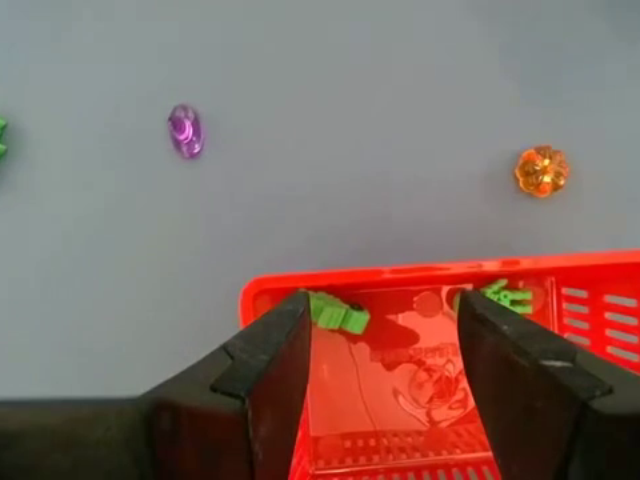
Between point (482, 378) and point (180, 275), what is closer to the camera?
point (482, 378)

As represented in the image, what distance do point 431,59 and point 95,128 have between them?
16.3 cm

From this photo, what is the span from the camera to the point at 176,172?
20.8 centimetres

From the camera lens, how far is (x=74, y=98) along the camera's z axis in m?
0.208

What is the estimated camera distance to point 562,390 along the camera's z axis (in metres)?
0.063

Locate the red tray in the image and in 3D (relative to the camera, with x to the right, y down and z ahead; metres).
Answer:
[616,332], at (0.119, 0.037, 0.165)

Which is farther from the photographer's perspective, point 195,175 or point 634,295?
point 195,175

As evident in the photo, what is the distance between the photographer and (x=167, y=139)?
0.208 meters

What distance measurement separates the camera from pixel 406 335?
20.1 centimetres

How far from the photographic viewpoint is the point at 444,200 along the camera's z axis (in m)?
0.206

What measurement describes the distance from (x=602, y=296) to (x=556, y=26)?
133mm

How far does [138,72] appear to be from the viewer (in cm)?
20.8

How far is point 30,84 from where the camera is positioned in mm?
209

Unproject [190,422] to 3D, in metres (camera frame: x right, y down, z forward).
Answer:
(-0.011, 0.016, 0.038)

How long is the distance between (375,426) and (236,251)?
0.346ft

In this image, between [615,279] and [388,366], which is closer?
[615,279]

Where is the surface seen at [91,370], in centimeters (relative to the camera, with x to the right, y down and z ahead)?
(-10.7, 6.1, 20.9)
